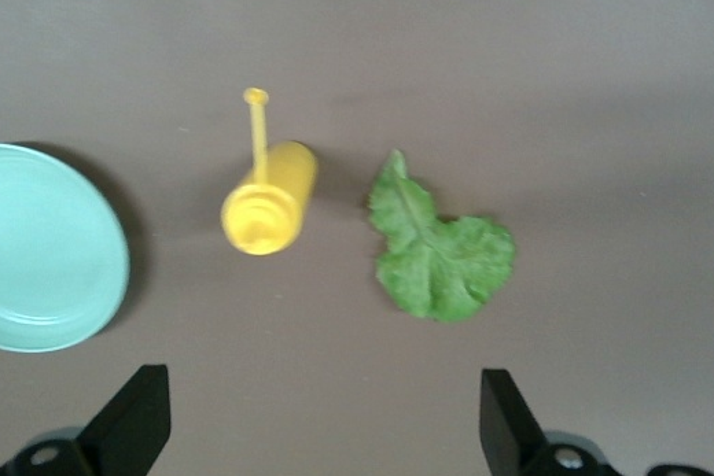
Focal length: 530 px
If I crop a thin strip at a time from the left side, which of the yellow squeeze bottle at <271, 206> or the ruffled green lettuce leaf stays in the picture longer?
the ruffled green lettuce leaf

Sweeping your gaze from the left side of the picture, which of the ruffled green lettuce leaf or the yellow squeeze bottle at <271, 206> would you notice later?
the ruffled green lettuce leaf

Does the yellow squeeze bottle at <271, 206> fall short of being as close to the camera as the ruffled green lettuce leaf?
no

Advising a photographer using on-camera flash on two matching objects: which risks being underexposed, the yellow squeeze bottle at <271, 206> or the ruffled green lettuce leaf?
the ruffled green lettuce leaf

